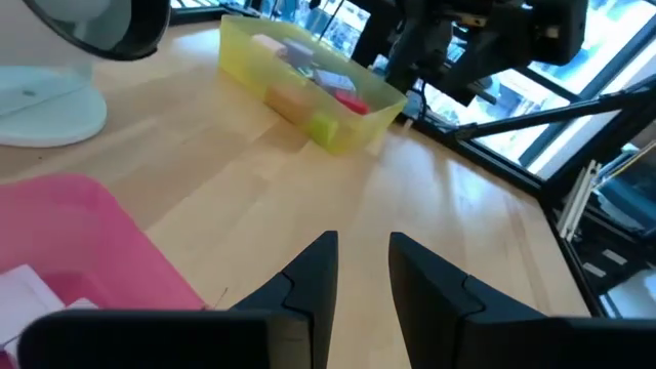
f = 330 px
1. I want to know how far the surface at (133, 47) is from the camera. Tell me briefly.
About 232 mm.
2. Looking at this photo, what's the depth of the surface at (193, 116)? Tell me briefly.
Roughly 375 mm from the viewpoint.
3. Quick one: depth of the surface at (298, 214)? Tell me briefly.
About 328 mm from the camera.
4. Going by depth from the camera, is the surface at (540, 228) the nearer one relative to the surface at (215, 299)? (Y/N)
N
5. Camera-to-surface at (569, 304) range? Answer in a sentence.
It's roughly 417 mm from the lens.
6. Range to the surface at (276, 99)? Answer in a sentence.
The surface at (276, 99) sits about 456 mm away.
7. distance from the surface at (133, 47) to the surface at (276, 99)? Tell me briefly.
234 mm
